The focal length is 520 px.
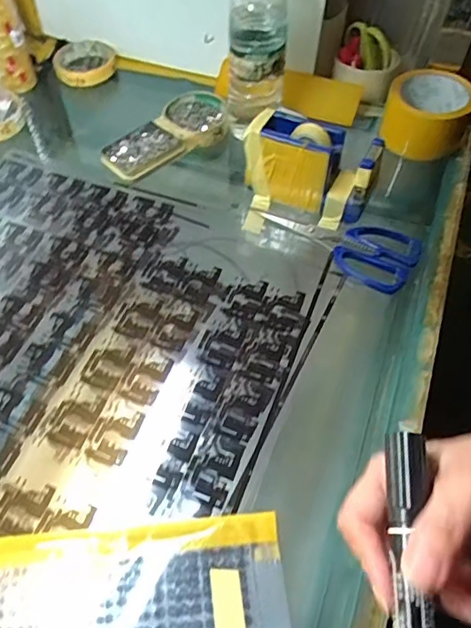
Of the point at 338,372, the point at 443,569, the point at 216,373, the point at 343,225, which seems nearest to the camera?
the point at 443,569

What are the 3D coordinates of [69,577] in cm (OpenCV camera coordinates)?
(-11.9, 18.9, 36.5)

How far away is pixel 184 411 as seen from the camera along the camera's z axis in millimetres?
446

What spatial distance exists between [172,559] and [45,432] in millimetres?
150

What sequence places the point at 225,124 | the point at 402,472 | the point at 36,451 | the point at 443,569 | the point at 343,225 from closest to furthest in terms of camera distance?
the point at 443,569, the point at 402,472, the point at 36,451, the point at 343,225, the point at 225,124

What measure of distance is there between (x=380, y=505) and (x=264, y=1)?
545 mm

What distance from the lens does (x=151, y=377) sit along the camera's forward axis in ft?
1.52

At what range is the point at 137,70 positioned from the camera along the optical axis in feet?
2.53

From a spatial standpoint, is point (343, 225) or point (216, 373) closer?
point (216, 373)

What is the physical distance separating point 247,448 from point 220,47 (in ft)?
1.82

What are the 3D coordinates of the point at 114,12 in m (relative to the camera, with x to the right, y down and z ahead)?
(-0.171, -0.426, 0.739)

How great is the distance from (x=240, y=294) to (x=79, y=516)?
250 millimetres

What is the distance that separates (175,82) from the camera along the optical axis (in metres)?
0.76

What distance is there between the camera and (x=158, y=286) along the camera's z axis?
1.726ft

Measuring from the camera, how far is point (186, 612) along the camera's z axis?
0.36m

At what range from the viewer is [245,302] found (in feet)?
1.69

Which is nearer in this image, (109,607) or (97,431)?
(109,607)

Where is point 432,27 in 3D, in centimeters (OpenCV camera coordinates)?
(25.5, -37.2, 70.4)

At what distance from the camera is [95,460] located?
1.376 ft

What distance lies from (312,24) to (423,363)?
1.472ft

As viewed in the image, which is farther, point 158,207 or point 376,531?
point 158,207

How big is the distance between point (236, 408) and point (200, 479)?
0.07 meters

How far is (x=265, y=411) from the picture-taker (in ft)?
1.47
